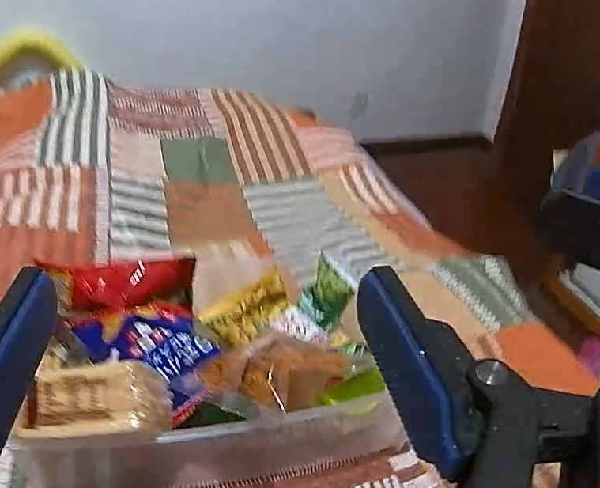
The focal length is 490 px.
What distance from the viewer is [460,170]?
7.225 feet

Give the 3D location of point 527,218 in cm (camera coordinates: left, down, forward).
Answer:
(-97.6, -6.5, 191.8)

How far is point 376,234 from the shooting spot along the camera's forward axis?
24.50 inches

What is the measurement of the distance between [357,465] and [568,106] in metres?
2.064

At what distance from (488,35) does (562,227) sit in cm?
231.7

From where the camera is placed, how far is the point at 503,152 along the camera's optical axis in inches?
90.11

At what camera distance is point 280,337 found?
265mm

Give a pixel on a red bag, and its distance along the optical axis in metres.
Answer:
[120, 281], 0.327 metres

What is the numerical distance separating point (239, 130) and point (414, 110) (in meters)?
1.550

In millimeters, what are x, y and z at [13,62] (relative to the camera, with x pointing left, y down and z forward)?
(884, -542, 1242)

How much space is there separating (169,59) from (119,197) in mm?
1092

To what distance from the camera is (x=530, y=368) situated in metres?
0.404

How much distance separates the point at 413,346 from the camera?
9.8cm

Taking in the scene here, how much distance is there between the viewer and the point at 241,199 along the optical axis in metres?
0.681

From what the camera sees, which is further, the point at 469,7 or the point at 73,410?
the point at 469,7

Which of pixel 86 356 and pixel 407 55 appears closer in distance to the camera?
pixel 86 356

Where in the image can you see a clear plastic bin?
[208, 451]

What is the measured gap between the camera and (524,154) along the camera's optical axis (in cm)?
215.5

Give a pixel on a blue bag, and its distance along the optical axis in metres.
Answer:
(167, 348), 0.279 metres

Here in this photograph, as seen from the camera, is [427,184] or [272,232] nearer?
[272,232]
